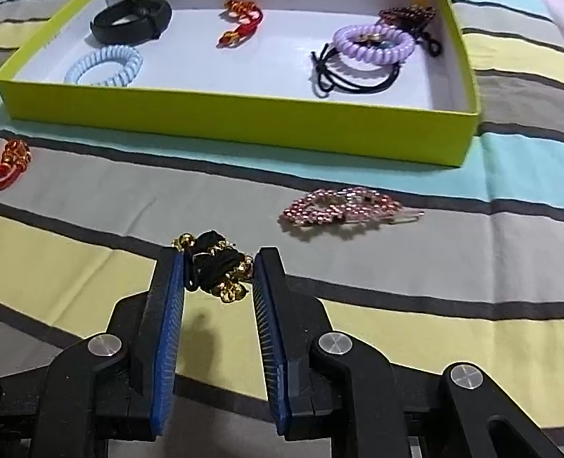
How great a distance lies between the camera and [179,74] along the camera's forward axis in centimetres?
25.2

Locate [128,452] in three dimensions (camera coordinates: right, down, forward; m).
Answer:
(-0.050, 0.082, 0.133)

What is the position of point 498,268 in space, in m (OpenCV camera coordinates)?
(0.094, 0.020, 0.170)

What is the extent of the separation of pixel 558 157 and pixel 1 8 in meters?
0.531

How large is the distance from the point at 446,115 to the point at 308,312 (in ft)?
0.416

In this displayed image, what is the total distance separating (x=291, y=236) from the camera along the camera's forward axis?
0.187 m

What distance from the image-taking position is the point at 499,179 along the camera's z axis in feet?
0.642

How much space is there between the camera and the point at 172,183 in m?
0.206

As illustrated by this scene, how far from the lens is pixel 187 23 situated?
29.2 cm

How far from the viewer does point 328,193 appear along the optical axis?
0.637ft

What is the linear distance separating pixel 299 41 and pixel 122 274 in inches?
7.46

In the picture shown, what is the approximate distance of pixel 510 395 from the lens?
0.457 feet

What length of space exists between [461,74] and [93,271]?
21.1cm

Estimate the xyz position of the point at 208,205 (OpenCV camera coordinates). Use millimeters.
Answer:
(-34, -11, 198)

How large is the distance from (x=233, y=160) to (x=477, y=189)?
0.122m

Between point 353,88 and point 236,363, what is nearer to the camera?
point 236,363

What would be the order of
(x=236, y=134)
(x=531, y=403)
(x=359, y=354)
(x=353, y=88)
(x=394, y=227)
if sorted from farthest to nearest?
(x=353, y=88) → (x=236, y=134) → (x=394, y=227) → (x=531, y=403) → (x=359, y=354)

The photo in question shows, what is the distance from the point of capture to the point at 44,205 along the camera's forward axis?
200 mm

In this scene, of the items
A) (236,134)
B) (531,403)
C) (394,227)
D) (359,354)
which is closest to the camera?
(359,354)

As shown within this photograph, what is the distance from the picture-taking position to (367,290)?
0.171 m

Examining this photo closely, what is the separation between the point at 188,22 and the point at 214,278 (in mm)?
242

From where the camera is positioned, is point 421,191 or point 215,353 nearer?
point 215,353

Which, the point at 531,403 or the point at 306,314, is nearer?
the point at 306,314
